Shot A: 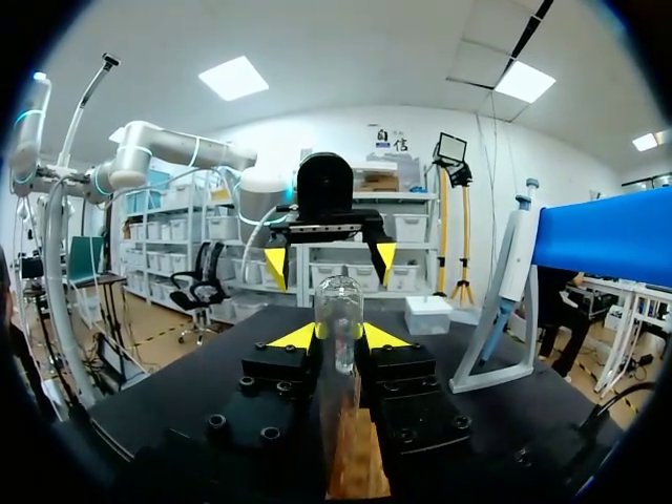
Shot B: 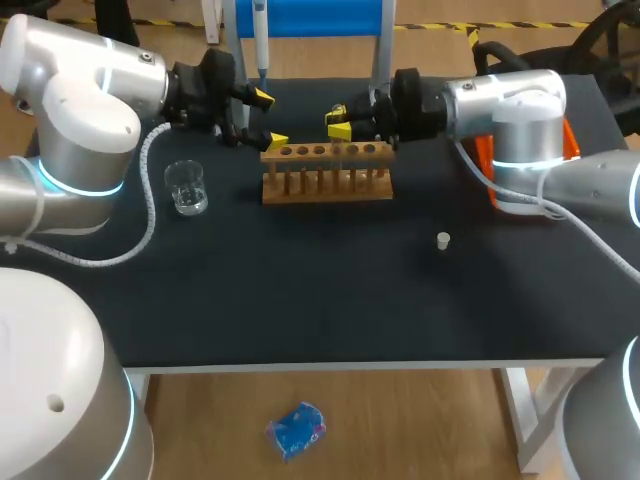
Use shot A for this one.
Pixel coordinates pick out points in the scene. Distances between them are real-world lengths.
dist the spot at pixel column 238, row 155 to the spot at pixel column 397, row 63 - 190.5cm
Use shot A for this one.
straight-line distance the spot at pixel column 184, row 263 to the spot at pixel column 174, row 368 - 240.6cm
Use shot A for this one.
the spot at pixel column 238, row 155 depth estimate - 62.9cm
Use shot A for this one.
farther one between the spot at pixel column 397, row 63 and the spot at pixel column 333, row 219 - The spot at pixel column 397, row 63
